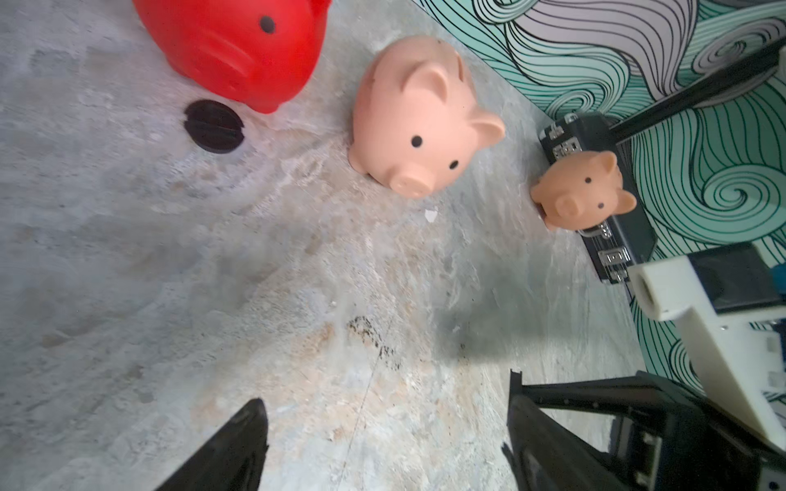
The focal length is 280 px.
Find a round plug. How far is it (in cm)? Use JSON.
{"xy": [214, 125], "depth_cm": 19.0}
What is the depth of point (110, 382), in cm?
13.7
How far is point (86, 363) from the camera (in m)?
0.134
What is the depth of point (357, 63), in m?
0.292
